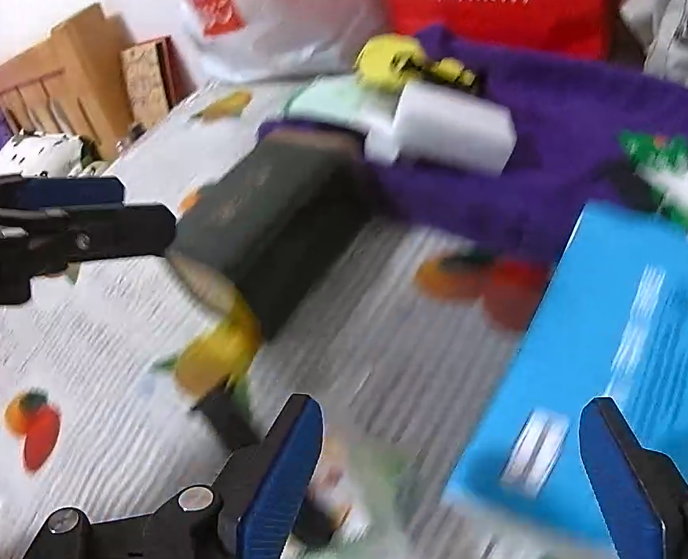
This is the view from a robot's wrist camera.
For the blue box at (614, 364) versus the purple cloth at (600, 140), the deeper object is the purple cloth.
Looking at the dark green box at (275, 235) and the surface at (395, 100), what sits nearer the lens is the dark green box at (275, 235).
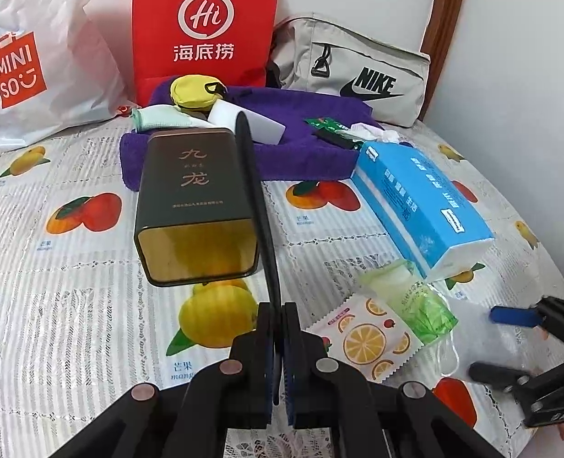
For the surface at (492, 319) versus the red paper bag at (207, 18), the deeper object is the red paper bag at (207, 18).
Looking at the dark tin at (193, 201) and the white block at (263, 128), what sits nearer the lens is the dark tin.
